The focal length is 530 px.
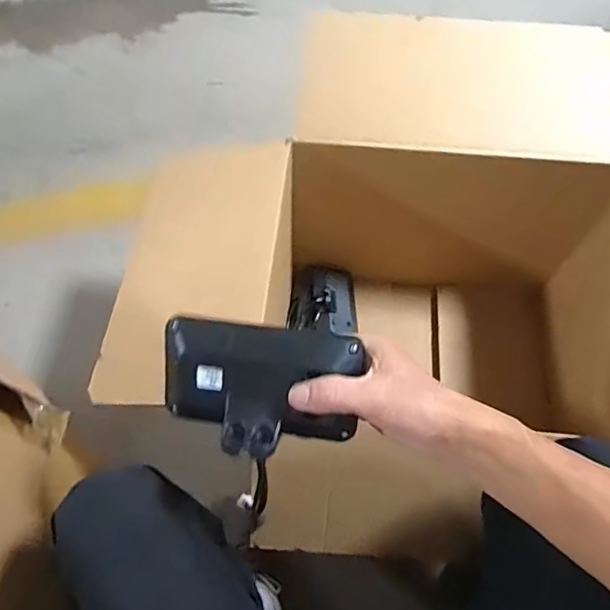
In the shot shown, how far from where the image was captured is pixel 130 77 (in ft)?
4.854

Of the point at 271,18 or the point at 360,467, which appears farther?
the point at 271,18

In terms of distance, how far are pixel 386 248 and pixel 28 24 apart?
1.239 meters

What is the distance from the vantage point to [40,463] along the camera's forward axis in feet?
2.008

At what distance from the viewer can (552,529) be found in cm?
39.2

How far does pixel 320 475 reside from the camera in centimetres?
67.7

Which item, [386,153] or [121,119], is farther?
[121,119]

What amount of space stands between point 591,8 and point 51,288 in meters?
2.258

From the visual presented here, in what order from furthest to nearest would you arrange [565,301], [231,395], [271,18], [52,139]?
1. [271,18]
2. [52,139]
3. [565,301]
4. [231,395]

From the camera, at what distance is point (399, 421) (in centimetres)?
38.8

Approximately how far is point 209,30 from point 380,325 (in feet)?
3.463

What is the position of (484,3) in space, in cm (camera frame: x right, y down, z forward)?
(75.2, -126.6, 223.8)

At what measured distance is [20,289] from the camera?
1012 millimetres

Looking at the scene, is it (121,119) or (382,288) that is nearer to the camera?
(382,288)

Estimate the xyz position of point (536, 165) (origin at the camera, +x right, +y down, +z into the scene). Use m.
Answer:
(0.448, -0.270, 1.033)

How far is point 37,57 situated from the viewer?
1.499 m

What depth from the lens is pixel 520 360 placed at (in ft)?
3.503

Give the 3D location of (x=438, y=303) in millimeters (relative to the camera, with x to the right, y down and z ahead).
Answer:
(272, -4, 1087)

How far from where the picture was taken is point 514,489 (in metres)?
0.395

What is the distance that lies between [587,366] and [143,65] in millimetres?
1345

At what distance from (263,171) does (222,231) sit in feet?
0.372

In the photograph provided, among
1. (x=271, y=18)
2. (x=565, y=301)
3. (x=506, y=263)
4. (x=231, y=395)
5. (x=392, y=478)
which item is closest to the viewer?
(x=231, y=395)

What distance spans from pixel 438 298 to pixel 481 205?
0.213 metres
